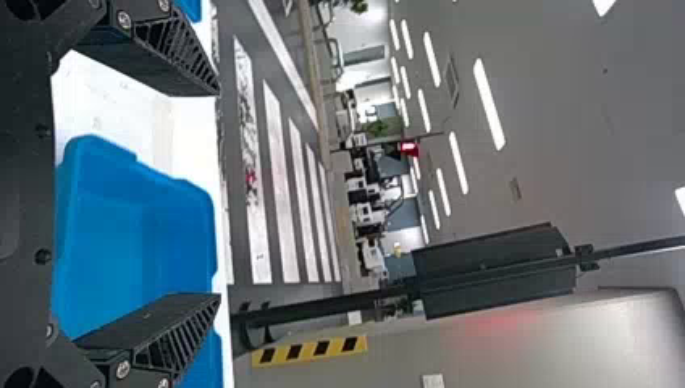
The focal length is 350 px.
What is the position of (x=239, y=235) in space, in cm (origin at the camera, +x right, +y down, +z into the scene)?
(-79.6, 31.6, 258.4)

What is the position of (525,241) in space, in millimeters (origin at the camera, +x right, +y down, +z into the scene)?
(853, 237, 1675)

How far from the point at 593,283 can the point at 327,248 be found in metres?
3.76

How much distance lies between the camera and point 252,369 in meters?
2.33

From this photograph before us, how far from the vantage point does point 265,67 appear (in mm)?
4140

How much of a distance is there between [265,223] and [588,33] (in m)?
2.91

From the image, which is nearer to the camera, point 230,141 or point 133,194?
point 133,194

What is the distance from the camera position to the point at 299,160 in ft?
16.40

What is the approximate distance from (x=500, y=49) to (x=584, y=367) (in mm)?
3329

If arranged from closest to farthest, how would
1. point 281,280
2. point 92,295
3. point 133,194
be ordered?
point 92,295, point 133,194, point 281,280

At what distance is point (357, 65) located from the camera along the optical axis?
26.336 ft

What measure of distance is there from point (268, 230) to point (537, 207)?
284.1 centimetres

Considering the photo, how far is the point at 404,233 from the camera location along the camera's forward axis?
8939 mm

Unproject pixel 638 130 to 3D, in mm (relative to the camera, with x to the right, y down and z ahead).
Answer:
(1806, -387, 2158)

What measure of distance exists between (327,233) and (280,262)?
2.75 meters

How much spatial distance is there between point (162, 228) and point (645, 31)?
2.65 metres

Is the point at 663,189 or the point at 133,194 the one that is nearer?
the point at 133,194

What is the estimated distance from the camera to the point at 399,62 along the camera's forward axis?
7.63 m

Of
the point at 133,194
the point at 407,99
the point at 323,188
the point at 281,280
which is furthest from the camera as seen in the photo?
the point at 407,99

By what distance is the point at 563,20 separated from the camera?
272.0 centimetres

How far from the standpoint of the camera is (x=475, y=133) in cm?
548.1

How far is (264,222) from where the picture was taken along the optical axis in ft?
10.25

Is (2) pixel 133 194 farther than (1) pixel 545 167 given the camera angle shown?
No
